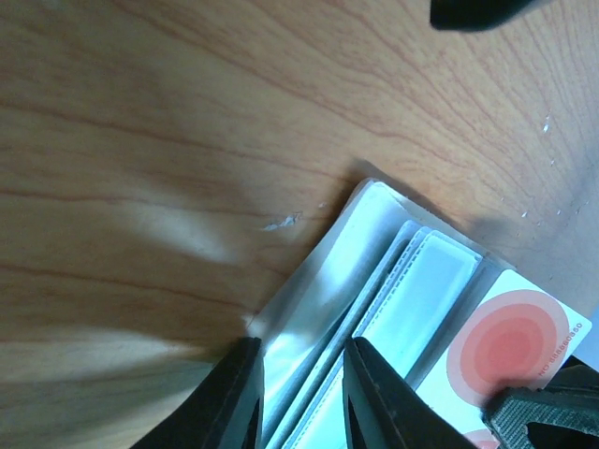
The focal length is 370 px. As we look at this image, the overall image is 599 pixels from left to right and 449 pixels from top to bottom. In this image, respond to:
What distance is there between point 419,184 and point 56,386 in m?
0.102

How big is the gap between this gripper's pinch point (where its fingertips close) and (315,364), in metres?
0.013

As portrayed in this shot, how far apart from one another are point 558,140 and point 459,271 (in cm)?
9.2

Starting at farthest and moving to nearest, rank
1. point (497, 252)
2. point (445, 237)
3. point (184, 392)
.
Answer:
point (497, 252) > point (445, 237) > point (184, 392)

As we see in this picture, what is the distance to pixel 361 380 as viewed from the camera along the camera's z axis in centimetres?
7.3

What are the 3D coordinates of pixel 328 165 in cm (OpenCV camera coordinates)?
(0.7, -1.4, 8.4)

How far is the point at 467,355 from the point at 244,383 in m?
0.101

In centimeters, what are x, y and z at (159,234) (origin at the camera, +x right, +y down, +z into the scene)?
(-2.5, 0.2, 6.6)

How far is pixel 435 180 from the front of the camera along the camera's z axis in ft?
0.379

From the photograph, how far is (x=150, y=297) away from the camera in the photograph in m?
0.070

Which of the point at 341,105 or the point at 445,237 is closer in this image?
the point at 341,105

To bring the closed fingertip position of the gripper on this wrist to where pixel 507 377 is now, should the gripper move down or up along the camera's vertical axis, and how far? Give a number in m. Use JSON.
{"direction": "down", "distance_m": 0.027}

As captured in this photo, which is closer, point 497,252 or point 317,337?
point 317,337

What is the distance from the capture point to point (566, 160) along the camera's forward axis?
0.185 meters

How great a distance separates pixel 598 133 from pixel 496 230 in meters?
0.093

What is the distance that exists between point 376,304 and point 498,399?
0.086 m

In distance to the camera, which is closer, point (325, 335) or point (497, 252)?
point (325, 335)

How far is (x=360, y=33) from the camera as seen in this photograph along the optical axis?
0.073m

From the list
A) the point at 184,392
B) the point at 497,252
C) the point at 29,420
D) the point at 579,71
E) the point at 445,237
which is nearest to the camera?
the point at 29,420

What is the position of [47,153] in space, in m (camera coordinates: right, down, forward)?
(-0.034, -0.010, 0.050)

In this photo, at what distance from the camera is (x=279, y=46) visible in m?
0.064

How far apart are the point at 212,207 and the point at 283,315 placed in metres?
0.038

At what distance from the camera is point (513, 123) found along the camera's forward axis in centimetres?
13.1

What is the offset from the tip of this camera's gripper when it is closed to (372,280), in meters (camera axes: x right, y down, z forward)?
(0.020, -0.019, 0.009)

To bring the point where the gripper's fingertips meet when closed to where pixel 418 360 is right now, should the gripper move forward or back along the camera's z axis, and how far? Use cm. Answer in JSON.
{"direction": "forward", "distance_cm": 4.4}

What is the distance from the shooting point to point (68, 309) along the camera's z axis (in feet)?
0.202

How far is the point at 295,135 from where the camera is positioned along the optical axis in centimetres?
7.4
